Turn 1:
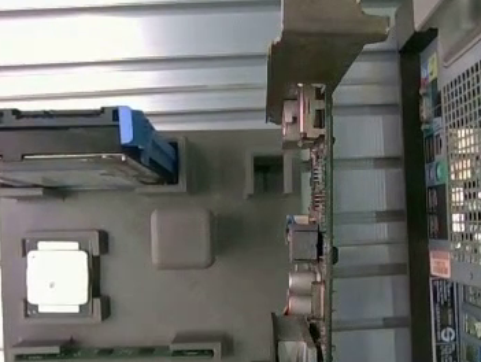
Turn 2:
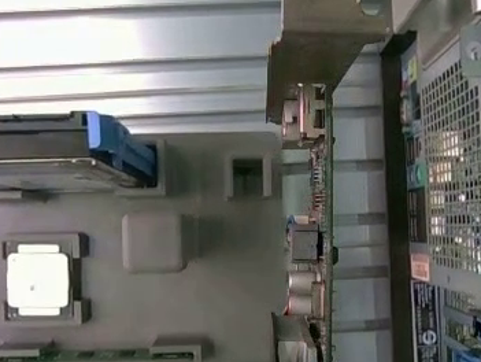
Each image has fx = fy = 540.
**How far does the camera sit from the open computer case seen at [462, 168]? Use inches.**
11.1 in

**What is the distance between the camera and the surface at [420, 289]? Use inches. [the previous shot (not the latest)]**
14.7 in

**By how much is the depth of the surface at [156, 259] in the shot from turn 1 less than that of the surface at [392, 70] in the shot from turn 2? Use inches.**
5.2 in

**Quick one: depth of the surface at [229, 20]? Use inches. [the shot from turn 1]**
16.3 in

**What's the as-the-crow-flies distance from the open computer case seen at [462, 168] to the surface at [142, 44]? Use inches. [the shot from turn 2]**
9.8 in

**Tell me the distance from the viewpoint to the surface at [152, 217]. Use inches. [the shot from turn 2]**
10.0 in

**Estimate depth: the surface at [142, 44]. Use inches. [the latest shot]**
16.3 in

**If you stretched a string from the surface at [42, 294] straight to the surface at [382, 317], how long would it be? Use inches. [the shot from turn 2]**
9.6 in

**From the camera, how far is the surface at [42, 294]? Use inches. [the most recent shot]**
14.8 in

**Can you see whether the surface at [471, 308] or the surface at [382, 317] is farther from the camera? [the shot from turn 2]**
the surface at [382, 317]

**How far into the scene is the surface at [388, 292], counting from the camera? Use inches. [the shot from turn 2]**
15.4 in

